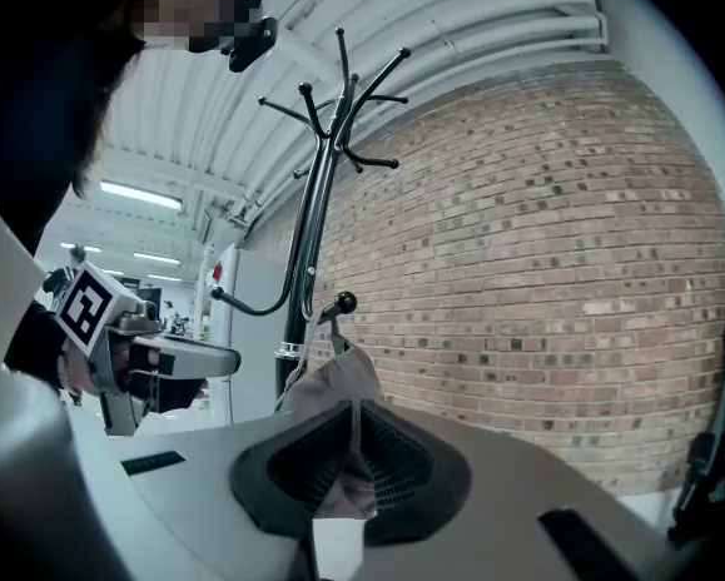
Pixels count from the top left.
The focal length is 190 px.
Estimate the camera's range to the surface at [341, 203].
=> 54.6 inches.
Range to the surface at [373, 163]?
=> 13.9 inches.
What's the camera's distance to the surface at [286, 279]?
=> 11.0 inches.
How far away from the viewer does the surface at [221, 183] sit?
=> 79.5 inches.
What distance separates the surface at [229, 289] from the camera?
=> 40.7 inches.
